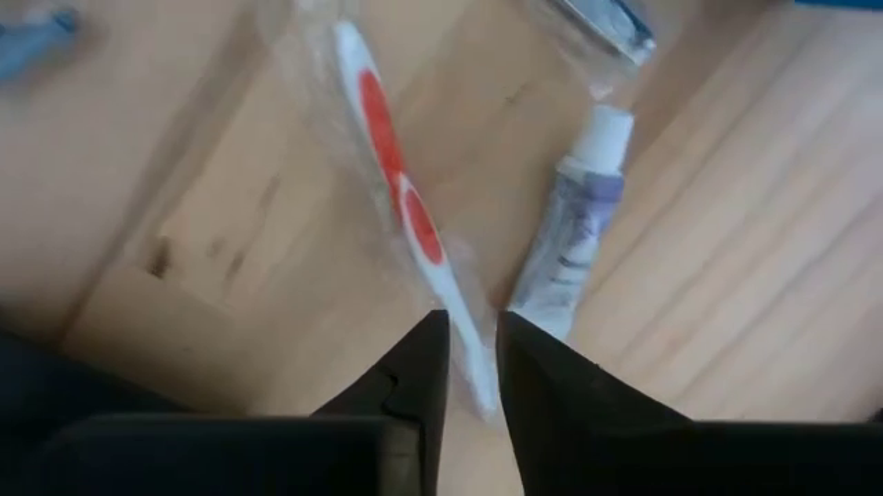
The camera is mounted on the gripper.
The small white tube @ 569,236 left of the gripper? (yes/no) No.
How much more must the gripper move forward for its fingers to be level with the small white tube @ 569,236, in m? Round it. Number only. 0.06
